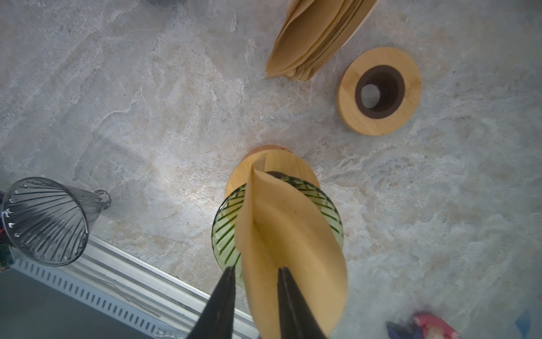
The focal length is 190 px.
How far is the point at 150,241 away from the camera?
0.324m

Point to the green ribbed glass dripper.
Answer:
(226, 229)

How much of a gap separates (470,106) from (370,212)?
0.619 feet

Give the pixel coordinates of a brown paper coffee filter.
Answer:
[293,234]

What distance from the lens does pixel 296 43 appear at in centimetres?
20.9

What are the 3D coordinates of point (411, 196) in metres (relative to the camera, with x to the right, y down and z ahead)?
(0.233, 0.038, 0.286)

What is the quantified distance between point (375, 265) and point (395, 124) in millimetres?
211

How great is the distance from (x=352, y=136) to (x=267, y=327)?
25.9cm

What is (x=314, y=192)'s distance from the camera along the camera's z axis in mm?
128

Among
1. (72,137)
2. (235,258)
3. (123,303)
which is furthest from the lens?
(123,303)

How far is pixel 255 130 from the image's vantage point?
283mm

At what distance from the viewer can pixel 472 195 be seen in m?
0.280

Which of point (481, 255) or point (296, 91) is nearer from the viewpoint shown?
point (296, 91)

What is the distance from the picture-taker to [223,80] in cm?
27.5

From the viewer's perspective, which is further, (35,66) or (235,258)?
(35,66)

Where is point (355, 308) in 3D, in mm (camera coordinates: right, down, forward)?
(168, 222, 322)

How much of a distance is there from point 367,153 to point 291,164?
159 mm

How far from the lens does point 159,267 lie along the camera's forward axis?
13.07 inches

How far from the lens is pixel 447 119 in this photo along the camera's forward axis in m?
0.265
